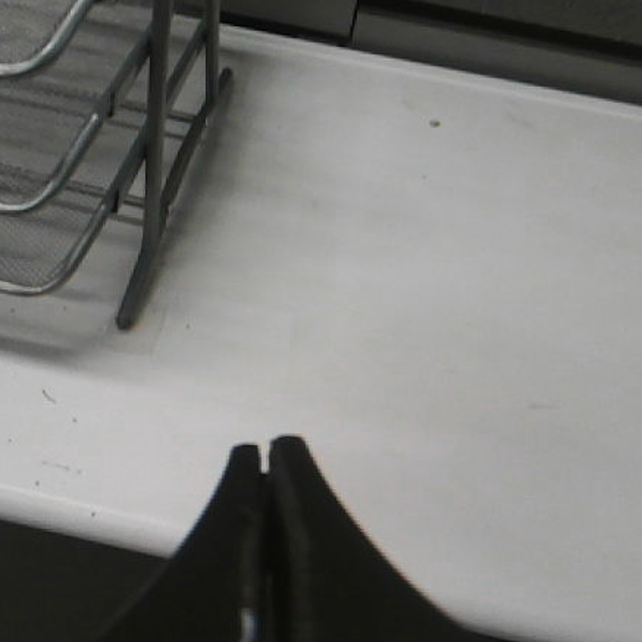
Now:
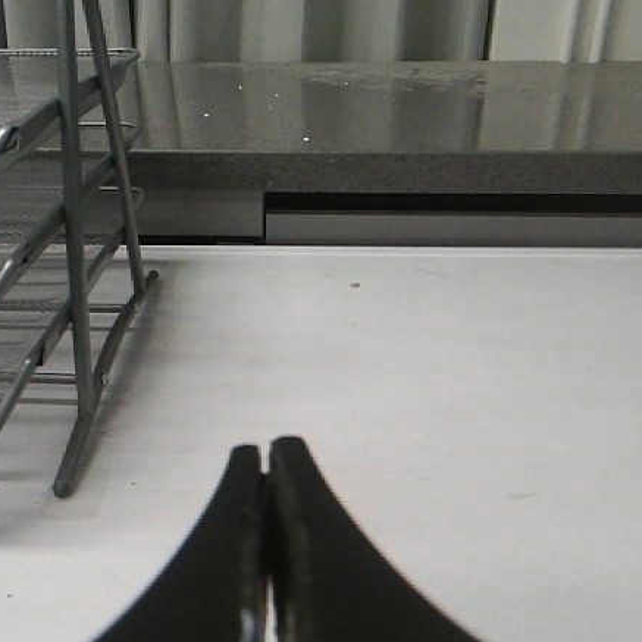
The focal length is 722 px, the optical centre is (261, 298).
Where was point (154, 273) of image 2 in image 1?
[228, 72]
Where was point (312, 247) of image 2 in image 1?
[399, 61]
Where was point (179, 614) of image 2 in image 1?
on the gripper
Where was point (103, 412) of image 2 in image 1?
[166, 240]
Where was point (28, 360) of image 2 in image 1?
[103, 206]
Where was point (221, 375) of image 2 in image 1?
[281, 216]
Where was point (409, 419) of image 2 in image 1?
[455, 302]
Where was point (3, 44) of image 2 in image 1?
out of view
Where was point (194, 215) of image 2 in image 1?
[279, 1]
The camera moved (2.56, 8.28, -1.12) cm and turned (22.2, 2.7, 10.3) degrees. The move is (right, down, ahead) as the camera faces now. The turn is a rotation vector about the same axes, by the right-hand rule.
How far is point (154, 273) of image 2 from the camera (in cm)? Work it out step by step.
Same point in image 1: (228, 72)
Lens distortion: small
Without the rotation = (228, 72) rotated by (-22.2, -2.7, -10.3) degrees = (182, 369)
Disparity in y = 369 - 273 = 96 px
Pixels from centre = 369 - 298 = 71 px
Depth = (focal length × move down - pixels from centre × move ahead) / disparity = (722 × 8.28 - 71 × (-1.12)) / 96 = (5978.16 - (-79.52)) / 96 = 6057.68 / 96 = 63.1 cm
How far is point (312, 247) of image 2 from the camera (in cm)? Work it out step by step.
Same point in image 1: (399, 61)
Lens distortion: small
Without the rotation = (399, 61) rotated by (-22.2, -2.7, -10.3) degrees = (340, 332)
Disparity in y = 332 - 247 = 85 px
Pixels from centre = 332 - 298 = 34 px
Depth = (focal length × move down - pixels from centre × move ahead) / disparity = (722 × 8.28 - 34 × (-1.12)) / 85 = (5978.16 - (-38.08)) / 85 = 6016.24 / 85 = 70.8 cm
